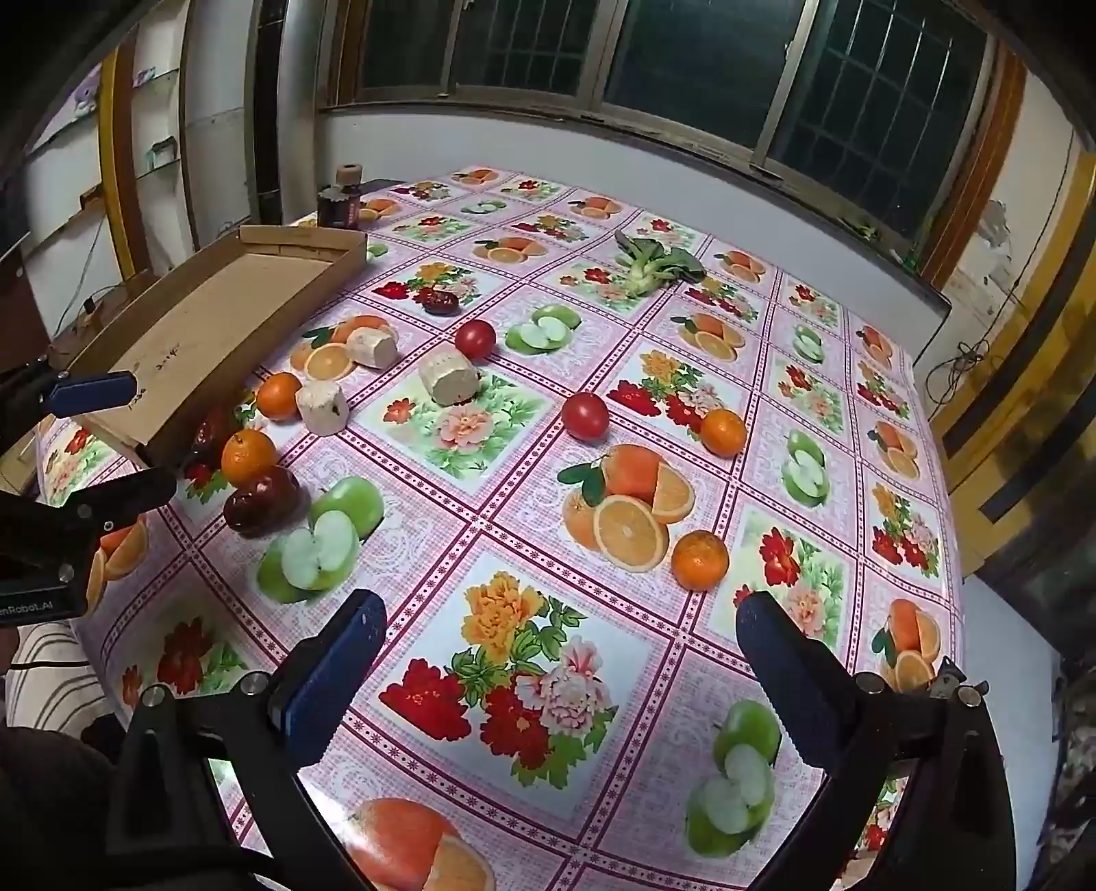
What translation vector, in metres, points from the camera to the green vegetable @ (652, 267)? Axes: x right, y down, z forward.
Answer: [0.104, -0.227, 0.425]
